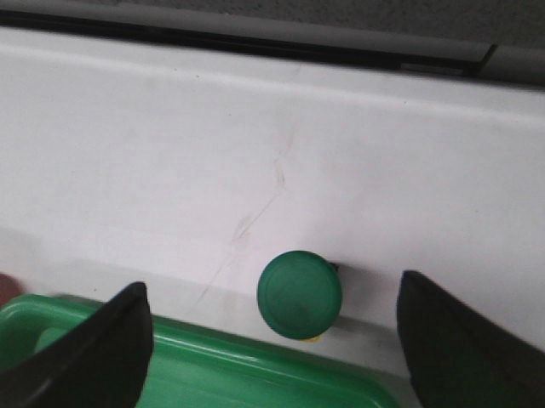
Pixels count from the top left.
- Measure the sideways offset of the green button near (x=300, y=293) from the jaws.
- 1.0 cm to the right.
- How much further along its pointing direction must the tool tip go to reach the level of the green button near (x=300, y=293)?
- 6.3 cm.
